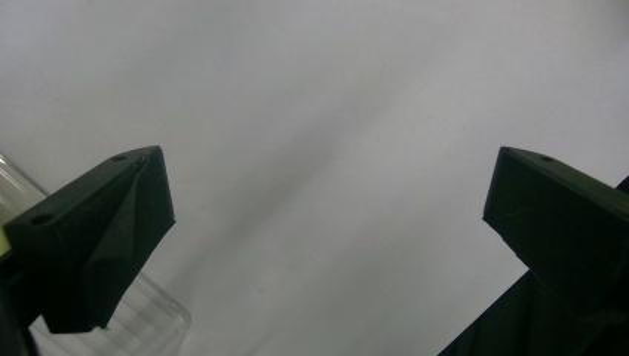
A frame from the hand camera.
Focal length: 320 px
Depth of the tray located at (x=153, y=324) from the viewer?
Answer:
17.6cm.
In three-dimensional space, how far apart are pixel (x=144, y=169) and the tray located at (x=153, y=324)?
Answer:
14.3cm.
How far back from the lens is pixel (x=315, y=263)?
Answer:
18.5cm.
distance pixel (x=315, y=263) and pixel (x=301, y=211)
Answer:
3.2cm.
